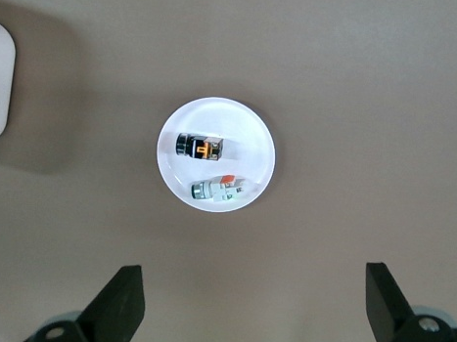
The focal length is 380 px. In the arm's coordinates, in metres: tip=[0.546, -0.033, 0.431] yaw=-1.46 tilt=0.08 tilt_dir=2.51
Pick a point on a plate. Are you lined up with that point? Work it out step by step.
Plate: pixel (221, 117)
Spot straight below the gripper: (285, 122)
Offset right in the image ≈ -0.098 m
Offset up in the image ≈ 0.010 m
Image right, in the arm's axes = (cos(yaw), sin(yaw)) = (cos(-1.46), sin(-1.46)) = (0.111, -0.994)
Image up, in the arm's axes = (-sin(yaw), cos(yaw)) = (0.994, 0.111)
Move = offset right · image right + offset up · image up = -0.098 · (0.111, -0.994) + 0.010 · (0.994, 0.111) = (-0.001, 0.099) m
Goal = tip + move = (0.546, -0.033) + (-0.001, 0.099) = (0.545, 0.066) m
Distance to move = √((-0.001)² + 0.099²) = 0.099 m
Lined up (within 0.02 m)? 0.099 ≥ 0.02, so no
